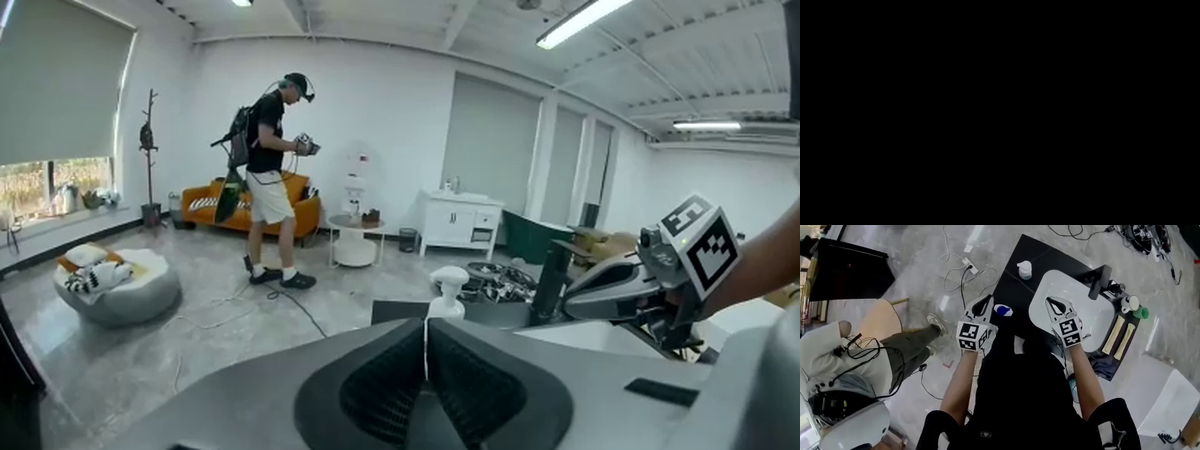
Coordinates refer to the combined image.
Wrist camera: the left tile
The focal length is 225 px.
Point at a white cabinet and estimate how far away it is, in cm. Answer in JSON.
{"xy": [458, 221], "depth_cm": 285.0}
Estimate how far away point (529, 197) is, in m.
3.544
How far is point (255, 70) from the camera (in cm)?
247.6
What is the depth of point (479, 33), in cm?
242.6
